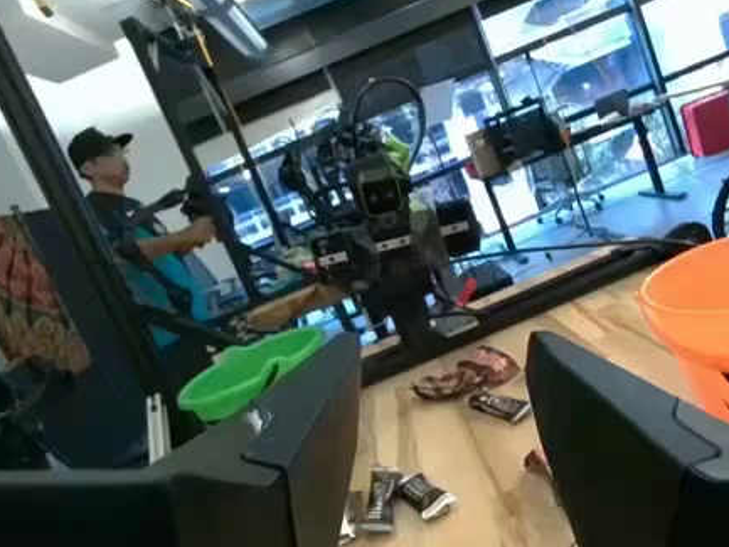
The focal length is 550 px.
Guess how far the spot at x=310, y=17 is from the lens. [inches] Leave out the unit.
162.4
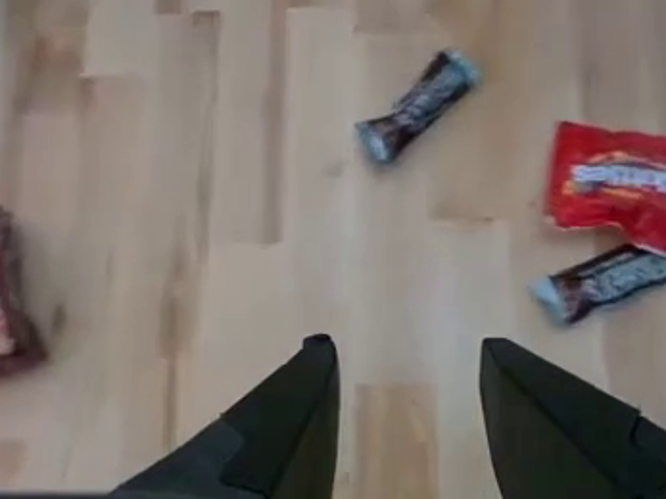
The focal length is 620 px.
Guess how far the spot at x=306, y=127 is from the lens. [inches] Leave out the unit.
14.8
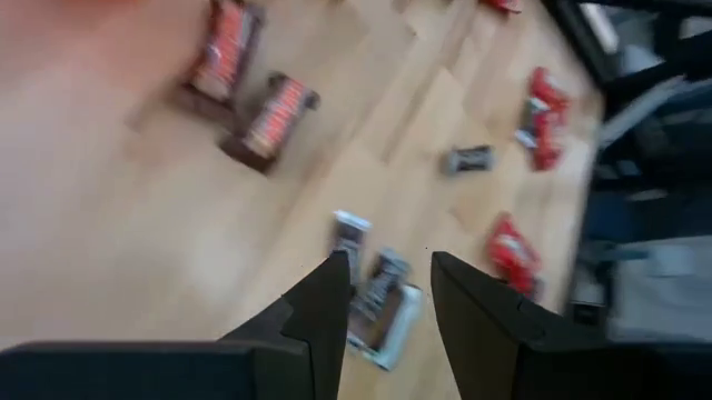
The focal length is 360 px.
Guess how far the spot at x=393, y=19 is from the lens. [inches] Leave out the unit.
14.5
